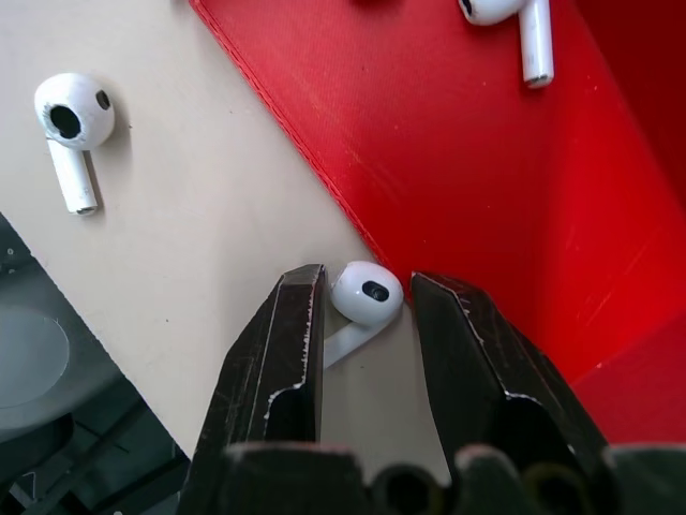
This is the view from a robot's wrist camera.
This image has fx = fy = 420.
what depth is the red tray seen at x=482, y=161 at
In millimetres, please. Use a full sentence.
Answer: The red tray seen at x=482, y=161 lies at roughly 101 mm from the camera.
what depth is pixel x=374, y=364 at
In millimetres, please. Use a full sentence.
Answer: Pixel x=374, y=364 lies at roughly 110 mm from the camera.
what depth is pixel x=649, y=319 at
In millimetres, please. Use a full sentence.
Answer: Pixel x=649, y=319 lies at roughly 110 mm from the camera.
